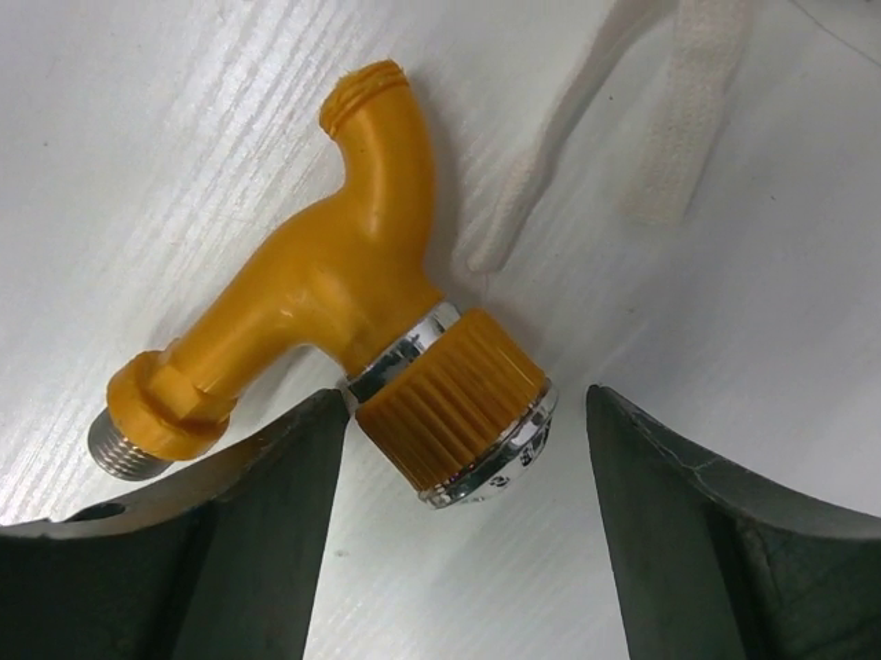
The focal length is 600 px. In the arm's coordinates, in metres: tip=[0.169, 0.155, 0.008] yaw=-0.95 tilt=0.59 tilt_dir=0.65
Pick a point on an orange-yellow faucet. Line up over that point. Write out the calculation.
Orange-yellow faucet: at (332, 289)
Spot straight below the gripper: (463, 398)
Offset right in the image: about -0.026 m
Offset up in the image: about 0.033 m
Image right, in the arm's axes = (cos(yaw), sin(yaw)) = (cos(-0.95), sin(-0.95)) = (0.582, -0.813)
Image up, in the arm's axes = (-sin(yaw), cos(yaw)) = (0.813, 0.582)
Move = offset right * image right + offset up * image up = -0.026 * (0.582, -0.813) + 0.033 * (0.813, 0.582) = (0.012, 0.040) m
New position = tip + move = (0.169, 0.155) + (0.012, 0.040) = (0.181, 0.195) m
Distance to move = sqrt(0.012^2 + 0.040^2) = 0.042 m
Lined up before moving (within 0.02 m)? 0.042 >= 0.02, so no
